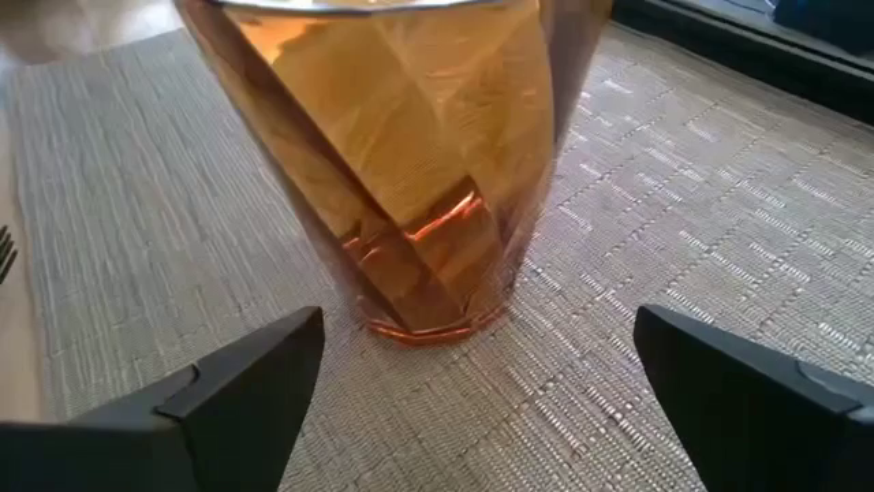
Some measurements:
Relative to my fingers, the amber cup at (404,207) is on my left.
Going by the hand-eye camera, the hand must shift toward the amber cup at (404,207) up.
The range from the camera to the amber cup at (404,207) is 10.0 cm.
